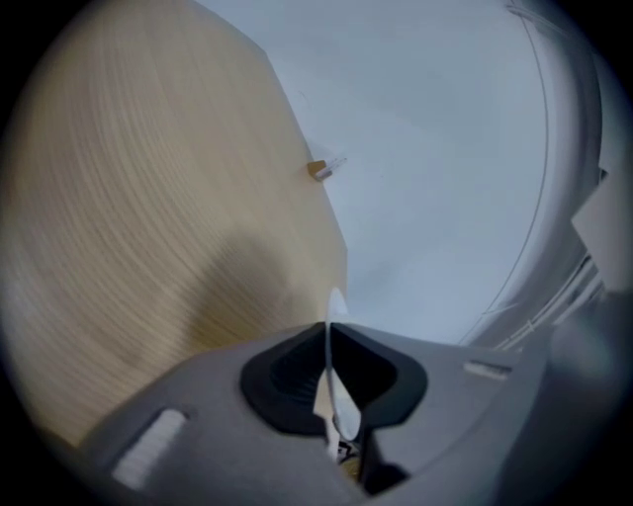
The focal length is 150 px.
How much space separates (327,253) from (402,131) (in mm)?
539

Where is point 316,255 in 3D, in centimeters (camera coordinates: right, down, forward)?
(-0.8, 0.9, 38.0)

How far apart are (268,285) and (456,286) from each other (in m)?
1.34

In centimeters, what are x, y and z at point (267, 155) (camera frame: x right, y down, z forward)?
(-9.9, -18.3, 24.6)

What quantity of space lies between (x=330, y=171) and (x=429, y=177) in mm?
427

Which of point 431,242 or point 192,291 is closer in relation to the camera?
point 192,291

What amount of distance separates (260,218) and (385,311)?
1.29 meters

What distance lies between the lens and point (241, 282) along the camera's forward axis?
15.3 cm

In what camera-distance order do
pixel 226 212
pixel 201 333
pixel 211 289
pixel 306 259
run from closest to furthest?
pixel 201 333, pixel 211 289, pixel 226 212, pixel 306 259

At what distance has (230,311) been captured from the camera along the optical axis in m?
0.13

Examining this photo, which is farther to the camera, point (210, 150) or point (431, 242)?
point (431, 242)

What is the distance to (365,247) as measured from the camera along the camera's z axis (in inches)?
30.54

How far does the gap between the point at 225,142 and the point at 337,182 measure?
0.50 meters

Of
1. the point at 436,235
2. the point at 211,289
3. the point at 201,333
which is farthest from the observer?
the point at 436,235

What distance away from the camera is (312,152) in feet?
1.70

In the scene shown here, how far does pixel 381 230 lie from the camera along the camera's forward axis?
2.305ft

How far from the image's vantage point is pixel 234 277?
5.73 inches

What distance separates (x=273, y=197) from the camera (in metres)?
0.24

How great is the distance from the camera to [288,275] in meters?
0.24

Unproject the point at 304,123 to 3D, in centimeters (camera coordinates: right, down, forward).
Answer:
(-5.9, -48.2, 45.2)

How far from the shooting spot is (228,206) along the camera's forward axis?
0.15m

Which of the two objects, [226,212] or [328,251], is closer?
[226,212]

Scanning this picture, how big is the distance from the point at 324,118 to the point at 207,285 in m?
0.62
